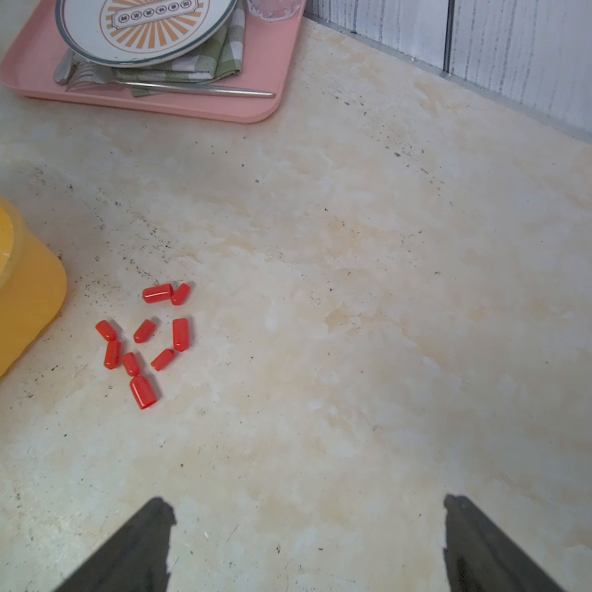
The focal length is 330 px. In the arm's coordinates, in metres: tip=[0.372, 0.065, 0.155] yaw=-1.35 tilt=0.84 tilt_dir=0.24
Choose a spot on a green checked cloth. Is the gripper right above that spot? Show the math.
Green checked cloth: at (215, 62)
Where the gripper would land: (314, 472)
Offset right in the picture ≈ -0.103 m
Offset up in the picture ≈ 0.357 m
Picture right, in the arm's axes = (cos(yaw), sin(yaw)) = (cos(-1.35), sin(-1.35)) = (0.219, -0.976)
Picture up, in the arm's axes = (-sin(yaw), cos(yaw)) = (0.976, 0.219)
Move = offset right × picture right + offset up × picture up = -0.103 × (0.219, -0.976) + 0.357 × (0.976, 0.219) = (0.326, 0.179) m
Goal = tip + move = (0.372, 0.065) + (0.326, 0.179) = (0.698, 0.244) m
Distance to move = √(0.326² + 0.179²) = 0.372 m
Lined up (within 0.02 m)? 0.372 ≥ 0.02, so no
